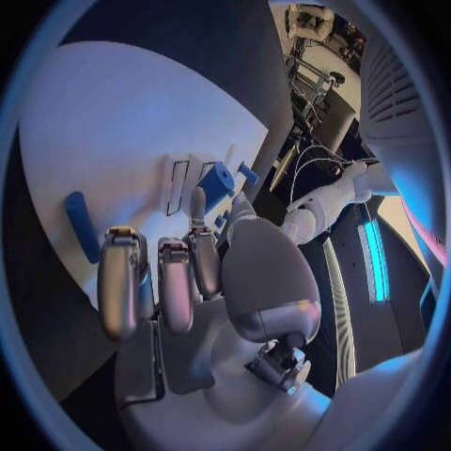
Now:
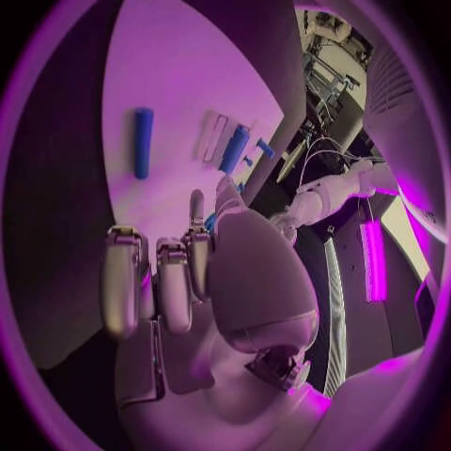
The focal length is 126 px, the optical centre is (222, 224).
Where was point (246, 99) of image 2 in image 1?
[215, 126]
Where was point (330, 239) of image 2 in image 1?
[328, 238]
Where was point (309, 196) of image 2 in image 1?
[301, 215]
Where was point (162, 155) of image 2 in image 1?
[115, 225]
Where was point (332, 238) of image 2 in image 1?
[329, 237]
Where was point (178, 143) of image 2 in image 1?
[131, 207]
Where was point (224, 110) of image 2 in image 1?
[183, 152]
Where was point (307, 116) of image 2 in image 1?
[295, 123]
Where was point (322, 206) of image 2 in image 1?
[316, 222]
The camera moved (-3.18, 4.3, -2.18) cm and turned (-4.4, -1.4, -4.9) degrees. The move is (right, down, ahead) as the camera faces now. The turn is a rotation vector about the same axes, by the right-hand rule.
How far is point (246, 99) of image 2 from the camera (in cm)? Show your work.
In image 1: (215, 126)
Lens distortion: too large to triangulate
Estimated depth ≈ 14.3 cm
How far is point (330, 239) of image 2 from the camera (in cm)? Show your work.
In image 1: (328, 238)
Lens distortion: too large to triangulate
Estimated depth ≈ 253.9 cm
